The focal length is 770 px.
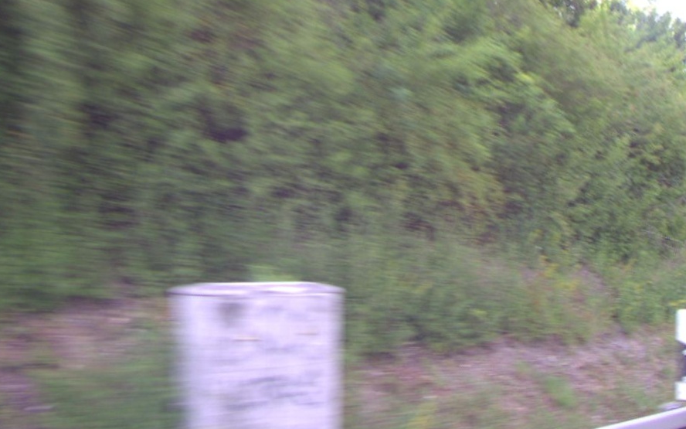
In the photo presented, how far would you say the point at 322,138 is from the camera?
369 inches

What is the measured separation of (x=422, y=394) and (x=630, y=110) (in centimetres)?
984

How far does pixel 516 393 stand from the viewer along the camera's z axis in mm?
8052

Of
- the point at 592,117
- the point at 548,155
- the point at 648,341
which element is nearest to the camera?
the point at 648,341

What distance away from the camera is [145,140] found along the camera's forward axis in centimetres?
755

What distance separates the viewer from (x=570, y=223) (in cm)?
1255

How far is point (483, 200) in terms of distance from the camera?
1172 centimetres

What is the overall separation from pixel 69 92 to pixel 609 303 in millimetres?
8396

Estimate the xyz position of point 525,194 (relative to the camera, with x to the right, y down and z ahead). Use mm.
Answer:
(2902, -285, 12823)

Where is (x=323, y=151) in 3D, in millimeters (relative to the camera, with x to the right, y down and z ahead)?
(-258, -709, 9257)

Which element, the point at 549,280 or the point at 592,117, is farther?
the point at 592,117

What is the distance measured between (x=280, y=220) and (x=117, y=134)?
1.89 m

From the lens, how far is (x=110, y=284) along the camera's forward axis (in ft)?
21.9

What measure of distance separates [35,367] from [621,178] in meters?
11.7

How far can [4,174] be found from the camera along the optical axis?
6.66 metres

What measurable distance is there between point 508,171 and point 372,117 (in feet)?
11.3

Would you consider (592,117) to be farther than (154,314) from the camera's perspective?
Yes

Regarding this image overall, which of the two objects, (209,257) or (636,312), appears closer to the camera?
(209,257)

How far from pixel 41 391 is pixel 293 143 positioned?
428 centimetres

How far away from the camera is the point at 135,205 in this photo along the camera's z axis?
23.8 feet

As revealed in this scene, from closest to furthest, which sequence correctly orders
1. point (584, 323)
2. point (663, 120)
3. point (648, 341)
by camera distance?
point (584, 323) → point (648, 341) → point (663, 120)

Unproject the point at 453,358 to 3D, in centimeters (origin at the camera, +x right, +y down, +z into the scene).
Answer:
(115, 148, 827)

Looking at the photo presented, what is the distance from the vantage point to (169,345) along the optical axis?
4.69 metres
